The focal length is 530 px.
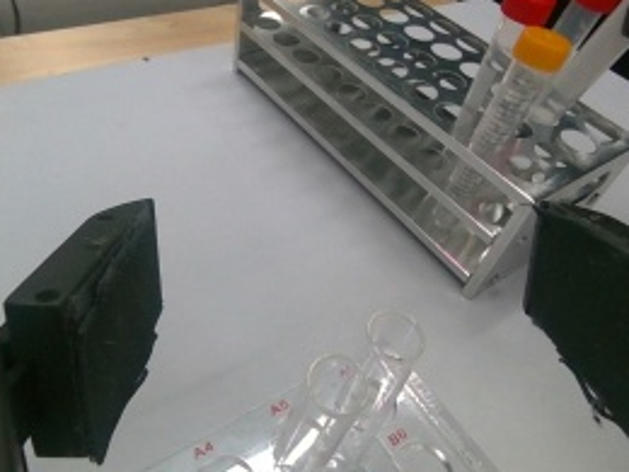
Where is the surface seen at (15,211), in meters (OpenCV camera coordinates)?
(-0.158, -0.013, 0.270)

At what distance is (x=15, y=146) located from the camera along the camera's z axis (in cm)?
30.3

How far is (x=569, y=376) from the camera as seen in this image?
0.859 feet

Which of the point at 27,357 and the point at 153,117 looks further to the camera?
the point at 153,117

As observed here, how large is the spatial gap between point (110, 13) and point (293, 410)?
6.738 feet

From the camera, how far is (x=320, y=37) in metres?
0.302

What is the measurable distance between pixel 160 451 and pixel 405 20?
11.18 inches

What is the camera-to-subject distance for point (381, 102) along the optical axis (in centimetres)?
30.6

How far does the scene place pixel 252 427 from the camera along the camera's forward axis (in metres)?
0.146

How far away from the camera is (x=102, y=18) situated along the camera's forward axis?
6.003 ft

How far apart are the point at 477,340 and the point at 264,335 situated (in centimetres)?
10.7

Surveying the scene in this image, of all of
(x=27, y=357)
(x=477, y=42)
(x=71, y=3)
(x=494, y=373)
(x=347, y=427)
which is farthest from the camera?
(x=71, y=3)

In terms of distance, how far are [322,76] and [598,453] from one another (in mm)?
248

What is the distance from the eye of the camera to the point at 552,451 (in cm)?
23.4

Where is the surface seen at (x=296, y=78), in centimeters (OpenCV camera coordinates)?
(-1.3, -10.9, 36.1)

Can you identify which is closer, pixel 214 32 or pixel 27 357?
pixel 27 357

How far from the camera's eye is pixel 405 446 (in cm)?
15.0

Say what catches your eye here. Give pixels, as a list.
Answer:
- clear plastic rack (262, 453)
